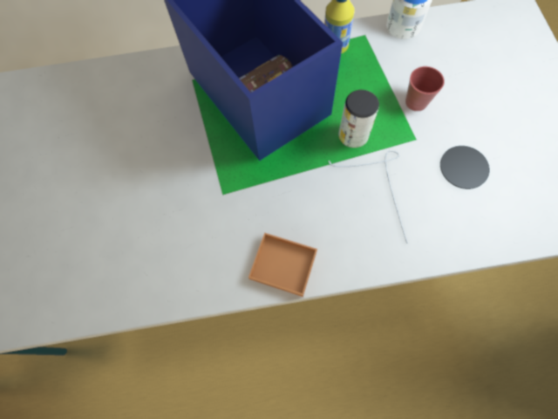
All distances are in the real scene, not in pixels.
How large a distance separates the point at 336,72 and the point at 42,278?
2.333 ft

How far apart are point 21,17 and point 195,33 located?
0.767 m

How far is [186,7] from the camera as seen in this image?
80.1cm

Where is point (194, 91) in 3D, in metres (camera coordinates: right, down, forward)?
(-0.200, -0.280, 0.941)

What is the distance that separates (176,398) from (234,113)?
110.5cm

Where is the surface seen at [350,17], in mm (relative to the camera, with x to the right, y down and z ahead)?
(159, -422, 875)

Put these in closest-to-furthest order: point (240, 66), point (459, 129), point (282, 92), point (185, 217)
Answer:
point (282, 92) → point (185, 217) → point (459, 129) → point (240, 66)

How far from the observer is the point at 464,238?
31.20 inches

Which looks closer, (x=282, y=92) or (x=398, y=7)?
(x=282, y=92)

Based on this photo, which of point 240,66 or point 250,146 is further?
point 240,66

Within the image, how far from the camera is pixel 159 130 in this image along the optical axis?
906mm

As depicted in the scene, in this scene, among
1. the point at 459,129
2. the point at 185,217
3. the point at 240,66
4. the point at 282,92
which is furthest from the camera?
the point at 240,66

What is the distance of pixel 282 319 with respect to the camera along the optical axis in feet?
4.965

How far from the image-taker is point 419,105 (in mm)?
873

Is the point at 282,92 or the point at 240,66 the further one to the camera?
the point at 240,66

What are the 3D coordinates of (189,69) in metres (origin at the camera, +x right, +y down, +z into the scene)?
(-0.212, -0.331, 0.939)

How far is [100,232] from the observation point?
2.696ft

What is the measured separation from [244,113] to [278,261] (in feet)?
0.958

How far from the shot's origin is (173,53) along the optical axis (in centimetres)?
98.4

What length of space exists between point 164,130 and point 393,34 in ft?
1.968

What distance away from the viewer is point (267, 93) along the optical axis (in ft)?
2.240

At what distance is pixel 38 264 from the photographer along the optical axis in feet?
2.631

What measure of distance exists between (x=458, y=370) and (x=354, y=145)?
3.401 feet
